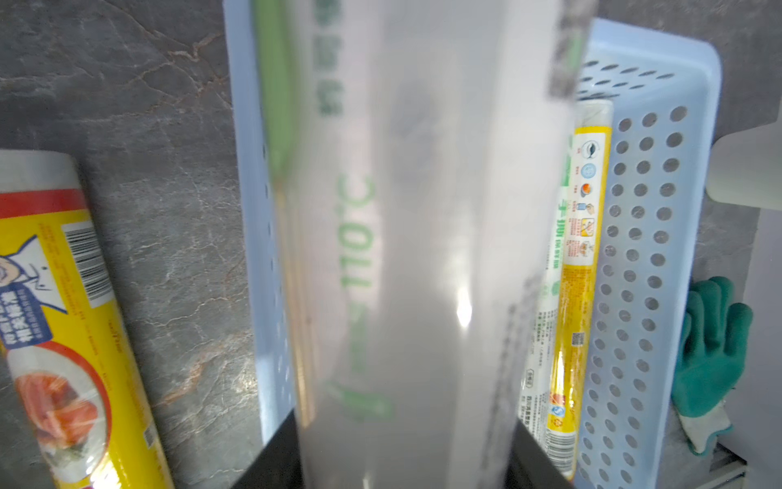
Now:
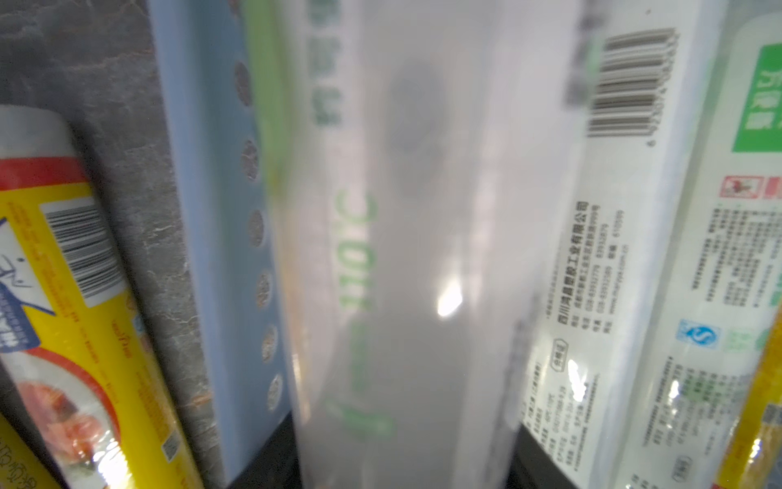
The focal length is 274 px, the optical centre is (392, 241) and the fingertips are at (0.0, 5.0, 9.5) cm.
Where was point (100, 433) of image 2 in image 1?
[95, 417]
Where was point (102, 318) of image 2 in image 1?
[101, 318]
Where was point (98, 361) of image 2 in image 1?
[97, 353]
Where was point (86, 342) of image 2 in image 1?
[89, 336]
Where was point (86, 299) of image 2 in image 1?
[91, 301]
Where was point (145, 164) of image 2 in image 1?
[138, 194]
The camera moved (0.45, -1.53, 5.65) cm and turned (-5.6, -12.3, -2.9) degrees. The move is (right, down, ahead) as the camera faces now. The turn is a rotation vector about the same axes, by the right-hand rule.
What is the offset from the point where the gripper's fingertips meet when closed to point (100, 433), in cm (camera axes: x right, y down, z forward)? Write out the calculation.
Match in image 1: (95, 417)
Lens distortion: small
Without the rotation = (95, 417) rotated by (5.6, 12.3, 2.9) degrees = (204, 345)
Disparity in x = 204 - 100 = 104 px
Pixels from centre = 204 - 392 = -188 px
Depth = (focal length · move right - pixels from centre · move ahead) / disparity = (274 · 0.45 - (-188) · 5.65) / 104 = (123.3 - (-1062.2)) / 104 = 1185.5 / 104 = 11.4 cm
Right of the camera ≈ -12.2 cm
Down from the camera ≈ 7.5 cm
Offset = (right, down, depth) - fingertips = (-12.2, 7.5, 11.4) - (0.0, 5.0, 9.5) = (-12.2, 2.5, 1.9) cm
Between the fingers? no
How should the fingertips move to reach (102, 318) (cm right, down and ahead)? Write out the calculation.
Match in image 1: (101, 318)
Lens distortion: small
Without the rotation = (101, 318) rotated by (5.6, 12.3, 2.9) degrees = (206, 269)
Disparity in x = 206 - 102 = 104 px
Pixels from centre = 206 - 392 = -186 px
Depth = (focal length · move right - pixels from centre · move ahead) / disparity = (274 · 0.45 - (-186) · 5.65) / 104 = (123.3 - (-1050.9)) / 104 = 1174.2 / 104 = 11.3 cm
Right of the camera ≈ -12.0 cm
Down from the camera ≈ 3.0 cm
Offset = (right, down, depth) - fingertips = (-12.0, 3.0, 11.3) - (0.0, 5.0, 9.5) = (-12.0, -2.0, 1.8) cm
Between the fingers? no
